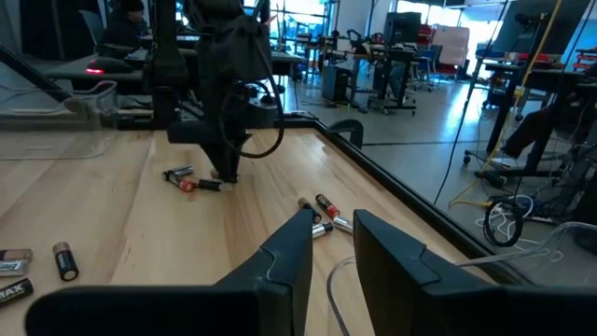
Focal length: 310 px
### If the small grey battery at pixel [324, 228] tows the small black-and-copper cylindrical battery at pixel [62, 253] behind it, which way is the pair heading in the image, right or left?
Right.

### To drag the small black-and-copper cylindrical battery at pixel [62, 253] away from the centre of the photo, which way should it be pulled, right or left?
Left.

